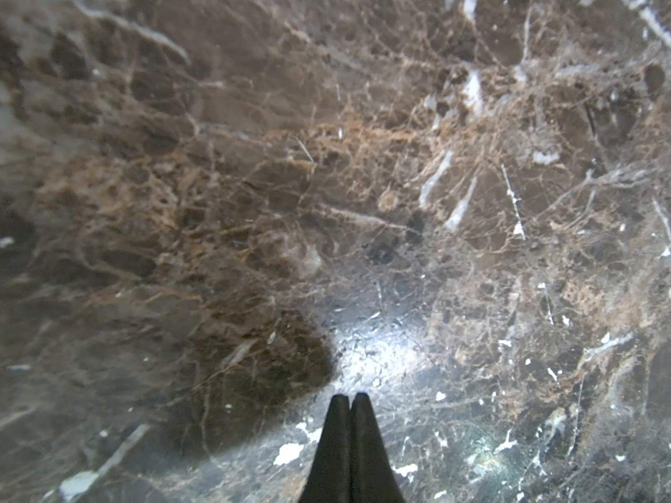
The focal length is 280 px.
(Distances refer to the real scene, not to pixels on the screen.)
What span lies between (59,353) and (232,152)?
7.3cm

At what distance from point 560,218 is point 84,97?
183mm

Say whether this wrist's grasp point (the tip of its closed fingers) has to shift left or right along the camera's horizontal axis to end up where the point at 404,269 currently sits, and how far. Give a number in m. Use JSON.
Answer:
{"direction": "right", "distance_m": 0.023}

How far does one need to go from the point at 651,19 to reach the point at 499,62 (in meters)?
0.096

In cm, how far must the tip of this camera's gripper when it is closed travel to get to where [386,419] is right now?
3.2

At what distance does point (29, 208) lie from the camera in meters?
0.078

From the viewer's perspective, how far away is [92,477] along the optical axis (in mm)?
91

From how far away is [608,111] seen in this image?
0.425 feet

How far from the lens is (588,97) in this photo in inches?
4.91

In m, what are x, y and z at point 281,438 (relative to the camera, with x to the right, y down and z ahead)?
(-0.020, 0.065, 0.106)

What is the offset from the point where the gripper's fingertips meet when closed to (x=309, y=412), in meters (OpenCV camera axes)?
(-0.014, 0.007, 0.013)

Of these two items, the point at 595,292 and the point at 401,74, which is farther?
the point at 595,292

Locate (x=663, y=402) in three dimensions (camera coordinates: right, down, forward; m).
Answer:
(0.219, 0.094, 0.178)

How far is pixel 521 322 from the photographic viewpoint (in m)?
0.132

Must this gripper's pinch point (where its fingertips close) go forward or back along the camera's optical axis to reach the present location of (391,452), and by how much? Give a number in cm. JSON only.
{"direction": "forward", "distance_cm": 2.6}

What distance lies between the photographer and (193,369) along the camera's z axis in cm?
9.4

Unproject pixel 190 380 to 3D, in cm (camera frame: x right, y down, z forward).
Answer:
(-4.7, 3.9, 9.4)

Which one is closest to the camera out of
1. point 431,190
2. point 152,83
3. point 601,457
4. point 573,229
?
point 152,83

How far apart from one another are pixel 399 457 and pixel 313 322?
0.073 m

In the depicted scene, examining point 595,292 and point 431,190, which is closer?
point 431,190

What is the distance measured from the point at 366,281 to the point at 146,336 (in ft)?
0.240

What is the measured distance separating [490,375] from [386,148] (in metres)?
0.110

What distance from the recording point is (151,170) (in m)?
0.084

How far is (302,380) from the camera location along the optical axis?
10.5 centimetres

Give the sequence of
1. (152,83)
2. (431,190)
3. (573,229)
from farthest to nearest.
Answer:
(573,229)
(431,190)
(152,83)

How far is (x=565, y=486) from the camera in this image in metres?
0.160

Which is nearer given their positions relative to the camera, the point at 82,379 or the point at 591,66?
the point at 82,379
